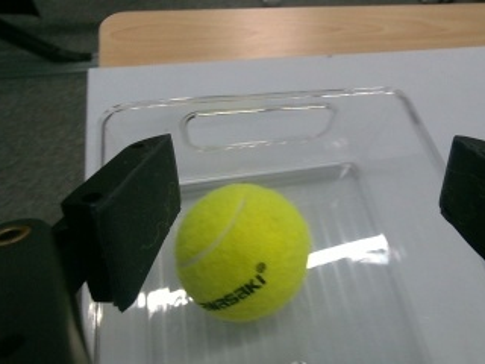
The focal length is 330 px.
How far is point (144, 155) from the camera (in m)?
0.084
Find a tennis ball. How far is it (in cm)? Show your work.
Location: (243, 231)
Edges: (194, 300), (290, 203)
Apparent span = √((290 - 194)² + (300 - 203)²) = 136 px
True span ≈ 5.7 cm
Distance = focal length · true span / apparent span = 330 · 5.7 / 136 = 13.8 cm
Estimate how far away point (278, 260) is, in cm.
13.3
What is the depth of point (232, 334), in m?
0.176
